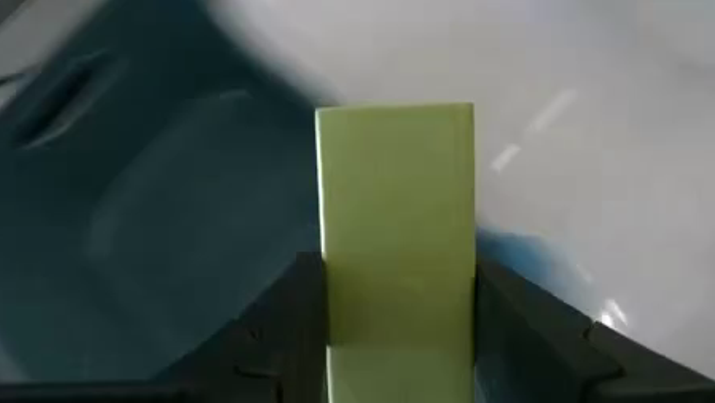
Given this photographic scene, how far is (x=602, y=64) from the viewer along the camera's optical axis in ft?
0.79

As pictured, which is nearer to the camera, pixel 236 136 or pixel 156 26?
pixel 156 26

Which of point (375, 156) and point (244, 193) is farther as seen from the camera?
point (244, 193)

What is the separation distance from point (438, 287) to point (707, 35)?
0.22 metres

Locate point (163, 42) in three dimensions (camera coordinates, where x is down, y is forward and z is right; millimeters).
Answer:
(-67, 213, -82)

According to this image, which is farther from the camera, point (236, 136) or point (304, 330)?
point (236, 136)

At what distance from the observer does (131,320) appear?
235 millimetres

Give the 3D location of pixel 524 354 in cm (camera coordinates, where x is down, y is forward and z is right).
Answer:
(2.3, 7.7, 2.5)

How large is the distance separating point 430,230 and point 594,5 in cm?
20.0

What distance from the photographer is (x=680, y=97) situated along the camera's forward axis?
23.2cm

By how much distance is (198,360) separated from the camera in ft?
0.21

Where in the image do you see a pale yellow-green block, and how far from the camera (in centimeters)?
(395,254), 10.4 centimeters

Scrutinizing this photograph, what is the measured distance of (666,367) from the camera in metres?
0.06

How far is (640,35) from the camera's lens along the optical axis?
240 mm

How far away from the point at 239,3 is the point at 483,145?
152 mm

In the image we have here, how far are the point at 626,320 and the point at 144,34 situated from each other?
0.23 m

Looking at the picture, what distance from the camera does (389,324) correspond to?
104 millimetres

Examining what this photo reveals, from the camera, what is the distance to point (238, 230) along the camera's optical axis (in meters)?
0.25
